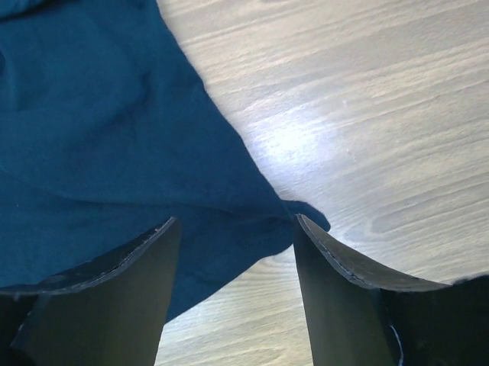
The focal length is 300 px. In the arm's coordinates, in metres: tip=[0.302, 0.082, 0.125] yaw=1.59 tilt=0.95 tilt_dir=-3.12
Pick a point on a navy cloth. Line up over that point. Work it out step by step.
Navy cloth: pixel (118, 145)
Spot straight below the gripper: (241, 218)
Error right in the image ≈ -0.101 m
Error up in the image ≈ 0.061 m
Image right, in the arm's axes = (cos(yaw), sin(yaw)) = (cos(1.59), sin(1.59)) = (-0.019, 1.000)
Image up, in the arm's axes = (-sin(yaw), cos(yaw)) = (-1.000, -0.019)
Move = error right × image right + error up × image up = -0.101 × (-0.019, 1.000) + 0.061 × (-1.000, -0.019) = (-0.059, -0.102) m
Target = tip + move = (0.302, 0.082) + (-0.059, -0.102) = (0.243, -0.020) m
Length of the move = √((-0.059)² + (-0.102)²) = 0.118 m
Already lined up (within 0.02 m)? 0.118 ≥ 0.02, so no
